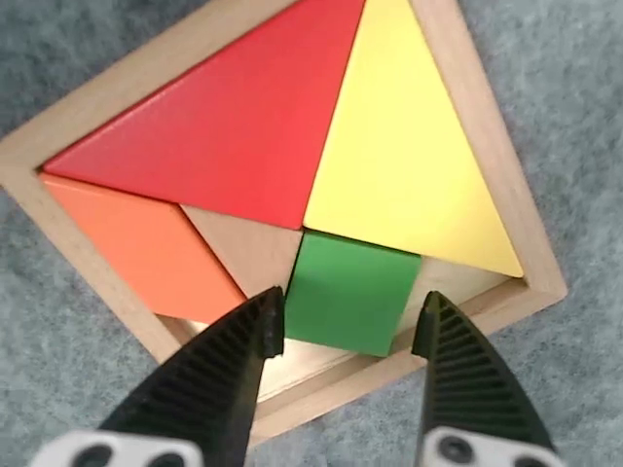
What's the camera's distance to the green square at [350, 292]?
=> about 0.137 m
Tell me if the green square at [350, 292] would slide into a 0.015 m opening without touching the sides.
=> no
